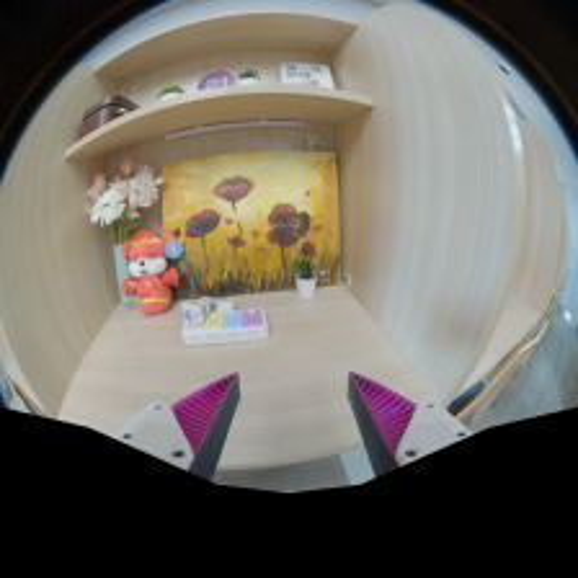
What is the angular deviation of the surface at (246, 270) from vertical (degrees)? 11
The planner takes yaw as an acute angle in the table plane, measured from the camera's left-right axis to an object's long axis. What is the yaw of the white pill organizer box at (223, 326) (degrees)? 10
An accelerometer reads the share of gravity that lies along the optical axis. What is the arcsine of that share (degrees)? 28
